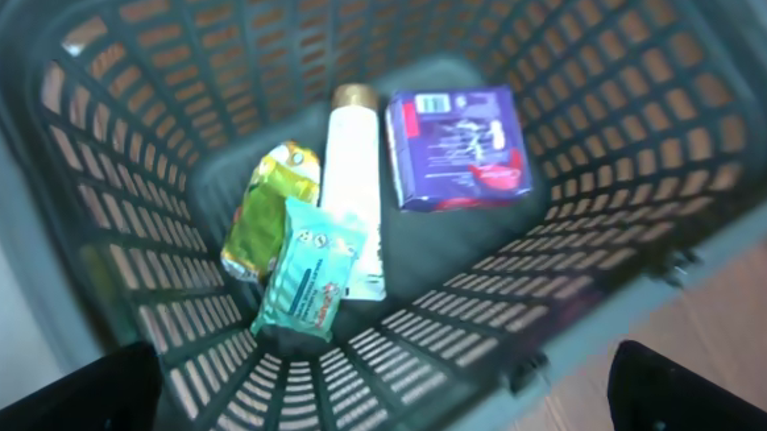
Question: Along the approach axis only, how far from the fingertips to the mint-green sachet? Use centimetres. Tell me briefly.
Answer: The mint-green sachet: 25.3 cm.

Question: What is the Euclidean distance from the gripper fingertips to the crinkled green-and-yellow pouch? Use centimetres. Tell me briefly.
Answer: About 31.2 cm.

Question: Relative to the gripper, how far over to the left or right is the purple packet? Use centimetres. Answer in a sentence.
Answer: It comes to 7.8 cm to the right.

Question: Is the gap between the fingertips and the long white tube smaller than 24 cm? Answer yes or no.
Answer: no

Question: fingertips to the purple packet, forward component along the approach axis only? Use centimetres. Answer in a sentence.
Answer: The purple packet is 34.0 cm ahead.

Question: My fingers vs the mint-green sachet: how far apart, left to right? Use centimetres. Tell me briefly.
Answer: About 6.3 cm to the left, I think.

